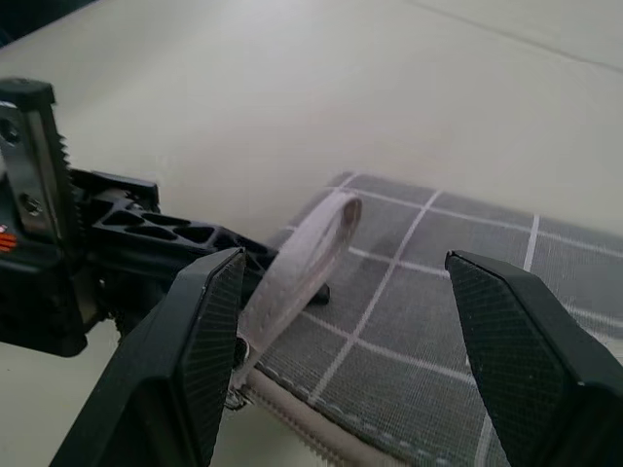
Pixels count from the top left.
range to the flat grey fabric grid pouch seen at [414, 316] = 14.1 centimetres
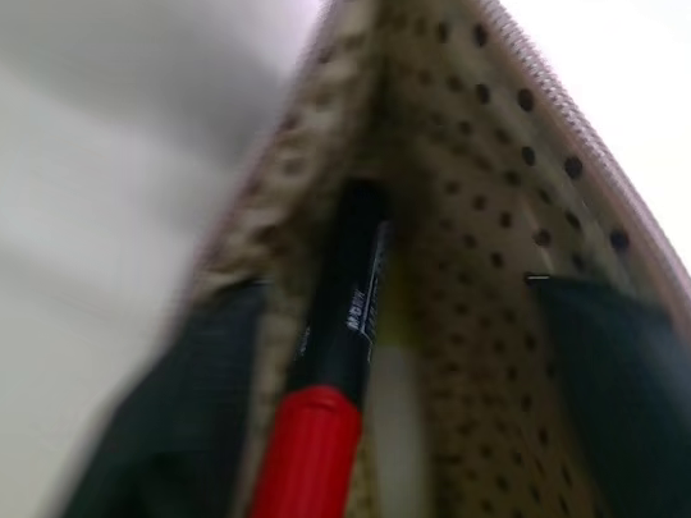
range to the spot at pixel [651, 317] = 7.5 centimetres
